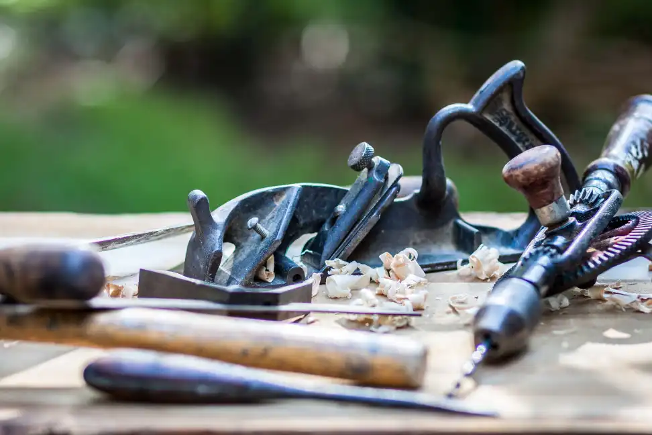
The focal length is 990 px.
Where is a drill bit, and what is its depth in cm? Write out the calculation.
Position in the image: (470, 367)
Opposite edges: (450, 398), (488, 339)
Size in pixels = √((488 - 450)² + (398 - 339)²) = 70 px
Real size ≈ 3.8 cm
Depth = focal length · real size / size in pixels = 990 · 3.8 / 70 = 53.7 cm
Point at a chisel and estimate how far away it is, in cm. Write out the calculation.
Position in the image: (238, 384)
Opposite edges: (84, 370), (493, 411)
Size in pixels = √((493 - 84)² + (411 - 370)²) = 411 px
Real size ≈ 20.6 cm
Depth = focal length · real size / size in pixels = 990 · 20.6 / 411 = 49.6 cm
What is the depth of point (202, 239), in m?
0.656
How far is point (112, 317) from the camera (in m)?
0.533
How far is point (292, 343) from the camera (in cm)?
51.9
